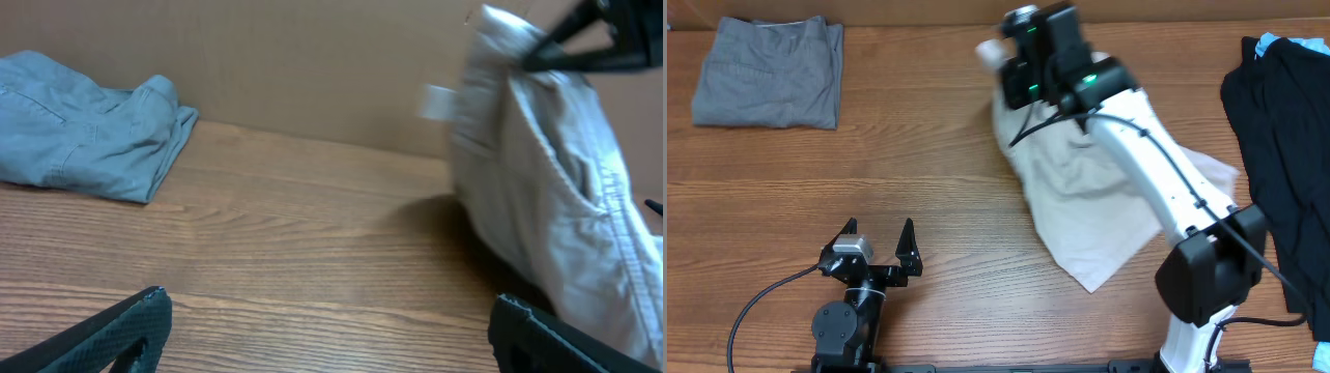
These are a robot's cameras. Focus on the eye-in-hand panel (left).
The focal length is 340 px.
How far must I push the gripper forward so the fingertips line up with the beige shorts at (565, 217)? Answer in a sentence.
Projected onto the approach axis, the distance from the fingertips to the beige shorts at (565, 217) comes to 0.144 m.
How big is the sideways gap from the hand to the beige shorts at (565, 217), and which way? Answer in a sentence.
Relative to the jaws, the side-to-side position of the beige shorts at (565, 217) is 0.173 m right.
